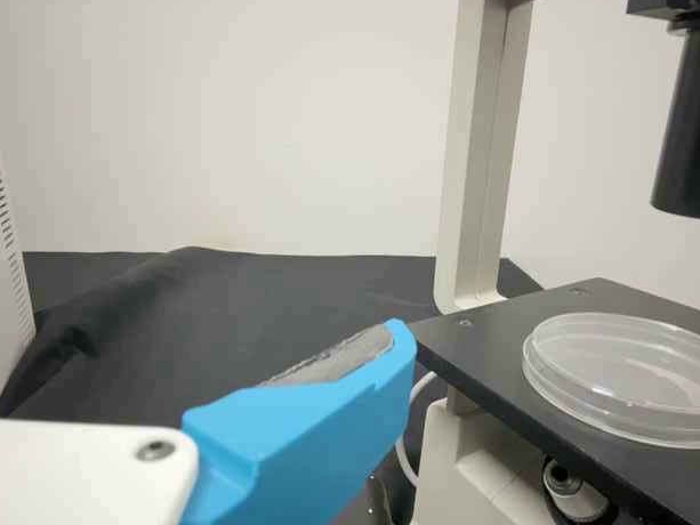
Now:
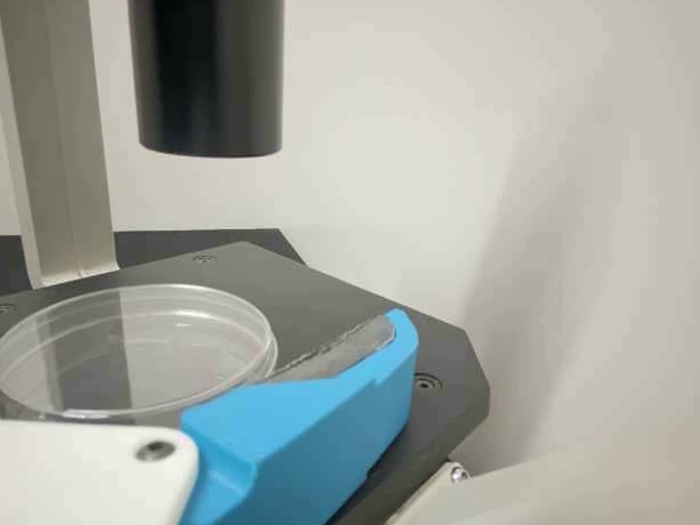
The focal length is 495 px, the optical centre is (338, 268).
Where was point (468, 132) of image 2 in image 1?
out of view
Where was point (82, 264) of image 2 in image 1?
[478, 290]
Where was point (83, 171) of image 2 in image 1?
[493, 223]
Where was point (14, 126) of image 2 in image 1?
[463, 190]
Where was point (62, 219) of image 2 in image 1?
[473, 259]
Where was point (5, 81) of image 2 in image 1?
[466, 158]
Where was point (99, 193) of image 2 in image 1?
[499, 240]
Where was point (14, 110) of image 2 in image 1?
[467, 179]
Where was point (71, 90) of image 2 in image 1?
[501, 163]
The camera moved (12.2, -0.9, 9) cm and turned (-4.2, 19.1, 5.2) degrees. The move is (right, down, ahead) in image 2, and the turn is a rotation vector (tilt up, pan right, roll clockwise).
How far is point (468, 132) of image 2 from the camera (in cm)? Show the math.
Same point in image 1: out of view, so can't triangulate
Depth by eye ≈ 46.7 cm
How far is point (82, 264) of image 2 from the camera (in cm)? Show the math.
Same point in image 1: (478, 290)
Lens distortion: small
Corrected for the turn = (478, 290) rotated by (4.2, -19.1, -5.2) degrees = (309, 248)
Shift in x = 309 - 82 = 227 px
Pixels from centre = 309 - 338 = -29 px
Depth = (focal length · move right - pixels from centre · move ahead) / shift = (495 · 12.2 - (-29) · 9) / 227 = (6039 - (-261)) / 227 = 6300 / 227 = 27.8 cm
